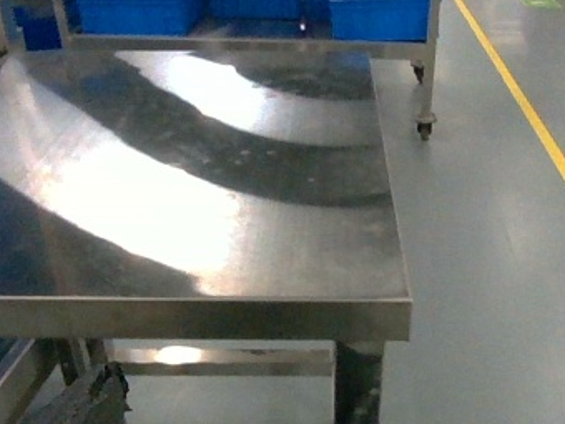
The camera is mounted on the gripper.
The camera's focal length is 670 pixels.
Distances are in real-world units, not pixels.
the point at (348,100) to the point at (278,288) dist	414 mm
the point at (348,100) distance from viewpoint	836 mm
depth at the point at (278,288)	480 mm
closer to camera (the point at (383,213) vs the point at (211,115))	the point at (383,213)
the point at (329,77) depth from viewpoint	917 mm
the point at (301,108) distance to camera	816 mm
